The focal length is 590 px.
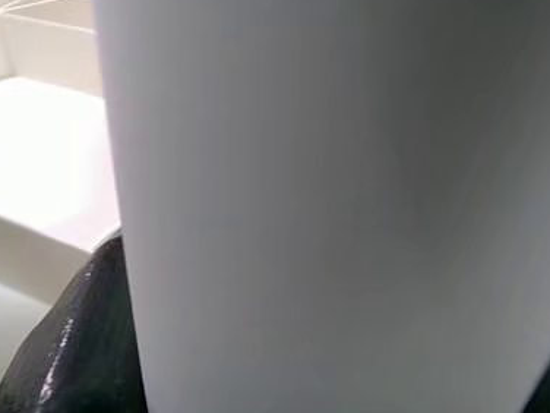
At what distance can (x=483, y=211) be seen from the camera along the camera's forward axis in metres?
0.06

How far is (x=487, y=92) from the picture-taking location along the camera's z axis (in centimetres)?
4.9

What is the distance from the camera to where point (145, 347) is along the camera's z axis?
6.3 cm

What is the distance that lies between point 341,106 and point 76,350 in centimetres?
3.7

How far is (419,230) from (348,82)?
16 millimetres

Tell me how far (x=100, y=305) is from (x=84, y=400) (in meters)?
0.01

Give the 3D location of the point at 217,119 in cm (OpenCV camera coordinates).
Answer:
(-0.5, -0.8, 5.4)

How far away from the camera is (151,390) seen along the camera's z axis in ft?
0.21

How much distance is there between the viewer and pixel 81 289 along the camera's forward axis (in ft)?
0.22

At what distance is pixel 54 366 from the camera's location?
2.34 inches

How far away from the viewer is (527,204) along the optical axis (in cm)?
5.5

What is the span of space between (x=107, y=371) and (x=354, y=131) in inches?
1.34

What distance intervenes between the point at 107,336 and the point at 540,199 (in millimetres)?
45

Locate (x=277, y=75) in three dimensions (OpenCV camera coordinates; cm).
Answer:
(0.0, -1.1, 5.0)

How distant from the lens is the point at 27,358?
0.06 metres

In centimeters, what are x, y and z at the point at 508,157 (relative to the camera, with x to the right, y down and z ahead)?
(2.0, -0.4, 5.2)

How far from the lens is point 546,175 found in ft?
0.18
